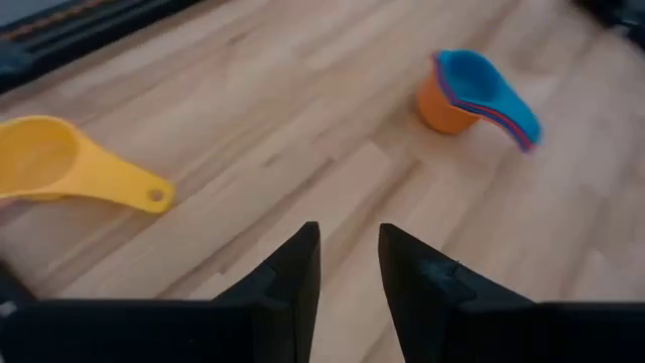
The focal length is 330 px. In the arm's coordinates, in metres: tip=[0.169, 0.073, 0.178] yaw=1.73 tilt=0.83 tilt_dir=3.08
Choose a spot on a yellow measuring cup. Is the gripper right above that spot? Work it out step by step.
Yellow measuring cup: at (56, 165)
Where the gripper would land: (284, 304)
Gap right in the image ≈ -0.198 m
Gap up in the image ≈ 0.102 m
Image right, in the arm's axes = (cos(yaw), sin(yaw)) = (cos(1.73), sin(1.73)) = (-0.159, 0.987)
Image up, in the arm's axes = (-sin(yaw), cos(yaw)) = (-0.987, -0.159)
Move = gap right × image right + gap up × image up = -0.198 × (-0.159, 0.987) + 0.102 × (-0.987, -0.159) = (-0.069, -0.212) m
Goal = tip + move = (0.169, 0.073) + (-0.069, -0.212) = (0.100, -0.139) m
Distance to move = √((-0.069)² + (-0.212)²) = 0.223 m
Lined up (within 0.02 m)? 0.223 ≥ 0.02, so no
